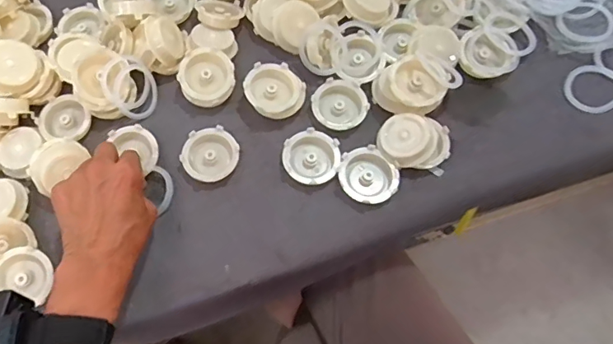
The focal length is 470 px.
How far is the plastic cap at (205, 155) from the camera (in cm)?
50.1
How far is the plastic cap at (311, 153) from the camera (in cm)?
49.5
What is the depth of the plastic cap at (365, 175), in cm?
48.6
